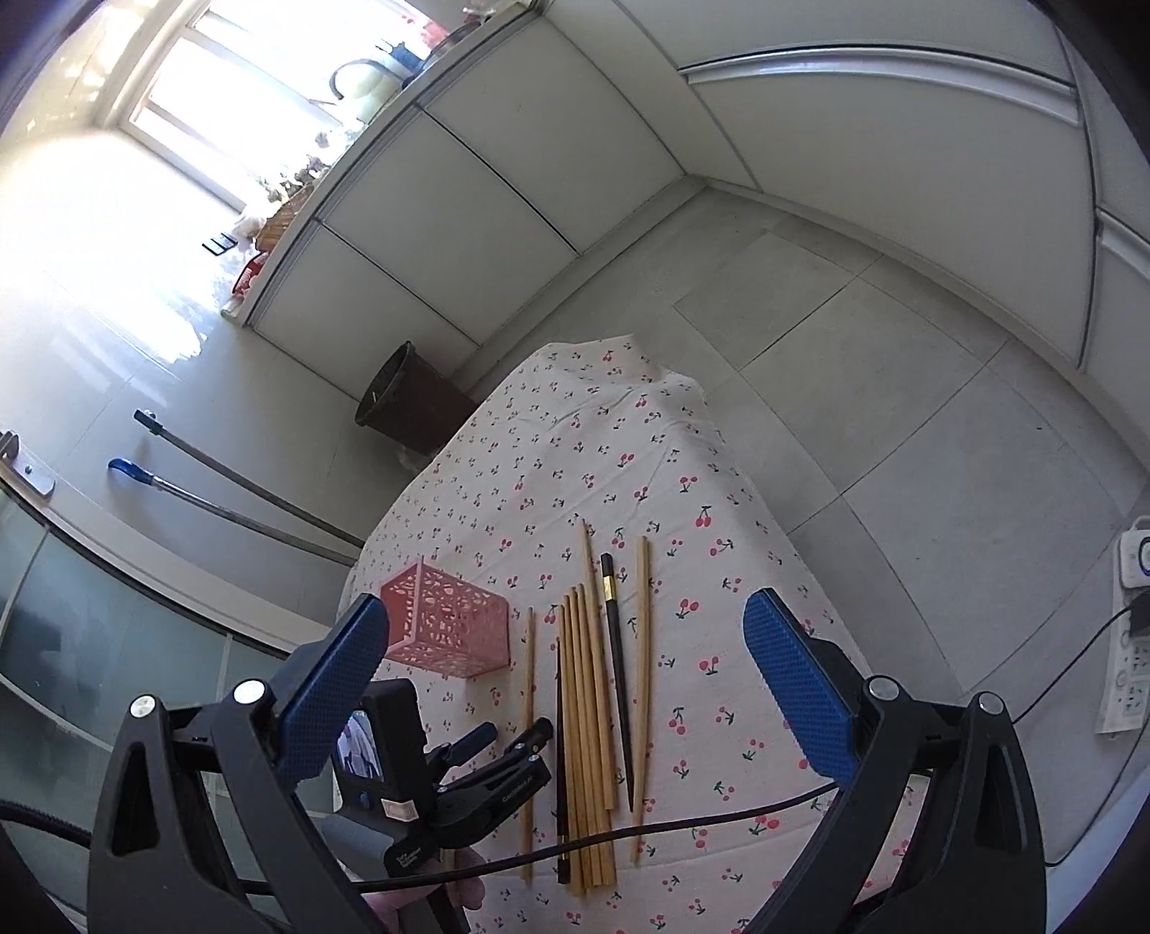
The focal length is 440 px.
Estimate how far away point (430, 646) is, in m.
0.320
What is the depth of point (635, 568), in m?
0.332
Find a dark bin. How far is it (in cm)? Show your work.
Location: (409, 403)
Edge pixels: (388, 436), (441, 374)
Size in the image = sqrt((441 - 388)^2 + (436 - 374)^2) = 82 px
Physical size: about 21.7 cm
Distance from the camera = focal length * physical size / size in the image = 440 * 21.7 / 82 = 116.4 cm
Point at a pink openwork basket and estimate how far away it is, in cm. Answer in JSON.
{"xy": [449, 627], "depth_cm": 34.2}
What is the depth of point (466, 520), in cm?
51.4
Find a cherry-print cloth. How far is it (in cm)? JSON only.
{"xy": [609, 439], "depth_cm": 42.7}
